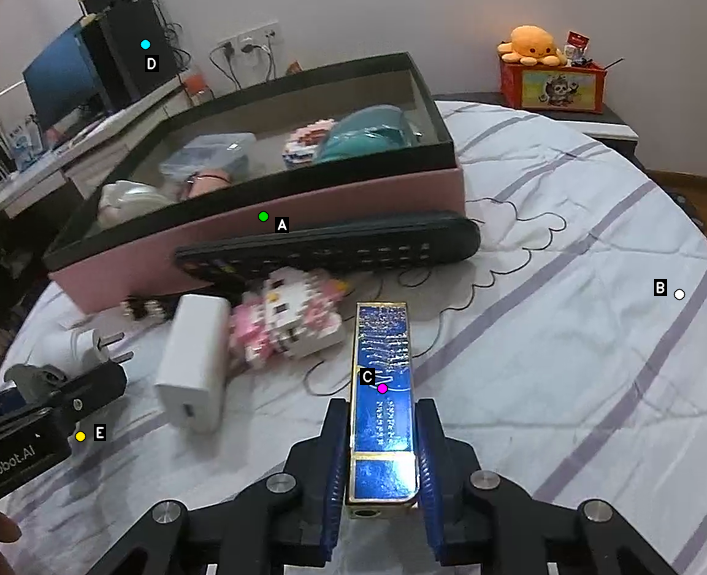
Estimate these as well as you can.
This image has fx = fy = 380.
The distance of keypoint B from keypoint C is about 15.5 centimetres.
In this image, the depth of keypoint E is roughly 15.9 centimetres.
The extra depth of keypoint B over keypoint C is 2.3 centimetres.
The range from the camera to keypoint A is 18.0 centimetres.
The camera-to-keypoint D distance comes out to 95.7 centimetres.
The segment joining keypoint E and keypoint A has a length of 16.0 centimetres.
